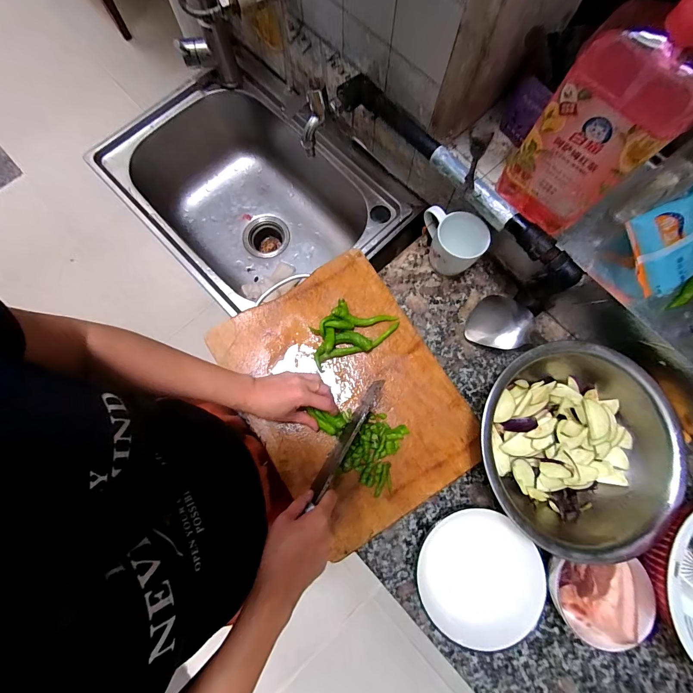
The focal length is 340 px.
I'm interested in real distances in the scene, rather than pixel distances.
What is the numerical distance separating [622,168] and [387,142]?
36.9 cm

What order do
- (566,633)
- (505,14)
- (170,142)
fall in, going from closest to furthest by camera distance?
(505,14), (566,633), (170,142)

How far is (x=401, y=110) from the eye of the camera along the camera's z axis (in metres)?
0.494

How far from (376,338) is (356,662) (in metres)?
1.450

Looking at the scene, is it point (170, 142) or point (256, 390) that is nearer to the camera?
point (256, 390)

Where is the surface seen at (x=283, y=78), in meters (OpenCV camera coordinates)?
(-0.124, -0.528, 0.662)

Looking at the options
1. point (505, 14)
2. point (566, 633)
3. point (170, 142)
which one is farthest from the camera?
point (170, 142)

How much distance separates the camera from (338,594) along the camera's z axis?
1120 millimetres

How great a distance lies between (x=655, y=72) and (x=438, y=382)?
1.291ft

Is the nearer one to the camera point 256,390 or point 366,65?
point 256,390

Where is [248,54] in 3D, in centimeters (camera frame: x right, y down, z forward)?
(-19.7, -58.9, 67.8)

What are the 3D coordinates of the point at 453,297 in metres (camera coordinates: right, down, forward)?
(0.181, -0.083, 0.569)

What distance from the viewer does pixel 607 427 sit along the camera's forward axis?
482 millimetres

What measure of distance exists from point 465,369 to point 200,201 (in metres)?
0.706

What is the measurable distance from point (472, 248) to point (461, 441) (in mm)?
292

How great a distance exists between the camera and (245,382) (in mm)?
451

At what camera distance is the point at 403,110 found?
0.492 metres

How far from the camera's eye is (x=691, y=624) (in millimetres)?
459

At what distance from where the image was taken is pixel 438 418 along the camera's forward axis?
511 millimetres

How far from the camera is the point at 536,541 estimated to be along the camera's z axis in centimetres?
41.4

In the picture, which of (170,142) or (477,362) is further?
(170,142)

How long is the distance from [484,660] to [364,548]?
217 mm

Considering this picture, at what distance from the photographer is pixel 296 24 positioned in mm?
533
